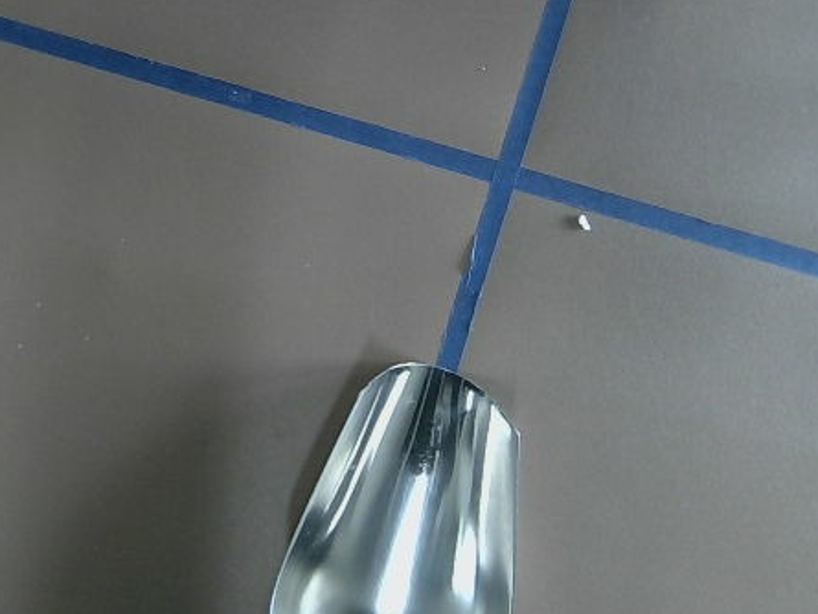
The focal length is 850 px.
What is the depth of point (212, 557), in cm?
37.8
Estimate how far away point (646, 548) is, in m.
0.376
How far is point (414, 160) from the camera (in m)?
0.369
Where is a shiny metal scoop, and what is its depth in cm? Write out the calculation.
Location: (396, 572)
Edges: (306, 512), (514, 518)
Apparent span = √((514 - 306)² + (518 - 512)²) = 208 px
Real span ≈ 9.0 cm
Distance = focal length · real span / apparent span = 850 · 9.0 / 208 = 36.8 cm
